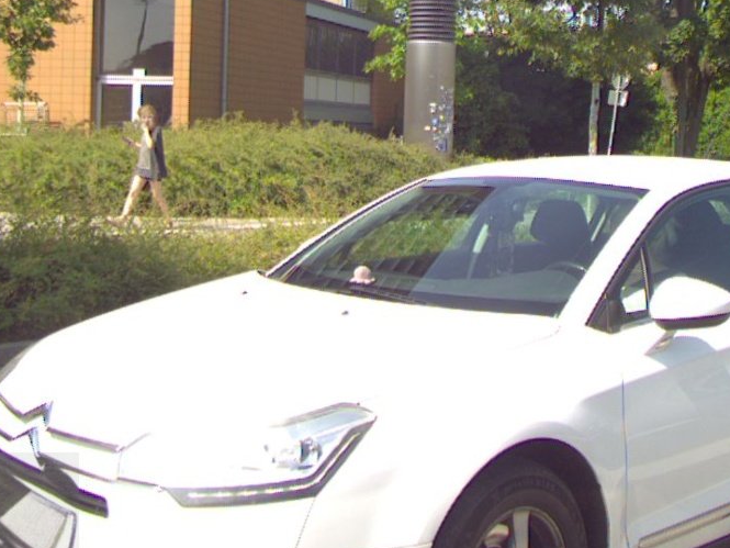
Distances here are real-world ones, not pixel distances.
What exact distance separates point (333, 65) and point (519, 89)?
14023mm

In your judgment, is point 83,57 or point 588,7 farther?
point 83,57

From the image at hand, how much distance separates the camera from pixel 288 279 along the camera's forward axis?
4.23 metres

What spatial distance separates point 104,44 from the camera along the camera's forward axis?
25.8 metres

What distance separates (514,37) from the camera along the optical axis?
13032 mm

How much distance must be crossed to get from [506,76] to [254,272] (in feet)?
135

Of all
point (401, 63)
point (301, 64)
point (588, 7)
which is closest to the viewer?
point (588, 7)

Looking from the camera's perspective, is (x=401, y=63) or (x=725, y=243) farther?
(x=401, y=63)

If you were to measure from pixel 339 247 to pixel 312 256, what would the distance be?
0.16m

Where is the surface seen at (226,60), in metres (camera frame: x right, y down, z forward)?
(-3.38, -4.96, 26.02)

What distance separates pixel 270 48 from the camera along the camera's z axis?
1117 inches

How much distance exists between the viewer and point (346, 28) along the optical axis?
3352 centimetres

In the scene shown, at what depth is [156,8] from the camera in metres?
28.3

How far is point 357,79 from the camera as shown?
34.8 m

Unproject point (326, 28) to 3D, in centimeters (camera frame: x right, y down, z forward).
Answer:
(-114, -708, 3206)

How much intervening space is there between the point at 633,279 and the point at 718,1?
28317 mm

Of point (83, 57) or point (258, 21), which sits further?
point (258, 21)

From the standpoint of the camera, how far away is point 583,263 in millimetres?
3673

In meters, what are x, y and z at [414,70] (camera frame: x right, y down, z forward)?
(0.91, -3.63, 20.09)

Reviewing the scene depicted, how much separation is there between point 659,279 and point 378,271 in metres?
1.09

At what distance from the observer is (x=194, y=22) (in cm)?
2476

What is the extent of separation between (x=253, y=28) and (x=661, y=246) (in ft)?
79.3

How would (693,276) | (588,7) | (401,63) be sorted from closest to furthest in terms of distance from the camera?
(693,276), (588,7), (401,63)
